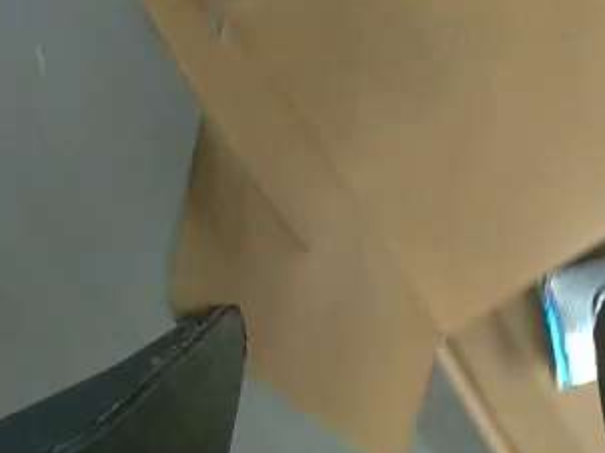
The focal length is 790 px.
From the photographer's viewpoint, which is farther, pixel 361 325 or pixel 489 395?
pixel 489 395

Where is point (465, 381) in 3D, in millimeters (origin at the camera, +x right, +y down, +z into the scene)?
(73, 69, 343)

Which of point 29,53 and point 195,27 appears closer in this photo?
point 195,27

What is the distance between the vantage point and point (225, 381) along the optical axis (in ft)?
0.47

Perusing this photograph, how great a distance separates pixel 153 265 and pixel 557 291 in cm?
17.9

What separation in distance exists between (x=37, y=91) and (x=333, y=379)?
0.23m

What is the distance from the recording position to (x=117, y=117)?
1.189ft

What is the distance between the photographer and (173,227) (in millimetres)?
362

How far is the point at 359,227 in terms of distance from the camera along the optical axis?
21.2 cm

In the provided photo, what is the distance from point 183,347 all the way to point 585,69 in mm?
138

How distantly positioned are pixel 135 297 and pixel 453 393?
15.1 cm

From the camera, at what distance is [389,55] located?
173 mm

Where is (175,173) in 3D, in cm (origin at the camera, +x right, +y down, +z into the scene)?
(-5.6, -2.4, 36.2)

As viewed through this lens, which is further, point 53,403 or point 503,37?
point 503,37

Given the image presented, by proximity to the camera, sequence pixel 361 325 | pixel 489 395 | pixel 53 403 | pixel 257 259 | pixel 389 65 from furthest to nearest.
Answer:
1. pixel 489 395
2. pixel 361 325
3. pixel 389 65
4. pixel 257 259
5. pixel 53 403

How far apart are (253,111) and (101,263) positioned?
23.1 centimetres

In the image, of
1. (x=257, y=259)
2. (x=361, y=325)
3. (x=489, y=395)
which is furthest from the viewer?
(x=489, y=395)

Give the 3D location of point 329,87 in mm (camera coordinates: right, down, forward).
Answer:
(6, -31, 175)

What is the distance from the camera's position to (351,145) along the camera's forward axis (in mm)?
192

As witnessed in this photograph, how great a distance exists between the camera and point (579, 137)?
0.23m

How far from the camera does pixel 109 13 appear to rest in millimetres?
361

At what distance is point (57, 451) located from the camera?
8.4 cm

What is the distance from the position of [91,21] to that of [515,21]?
9.26 inches
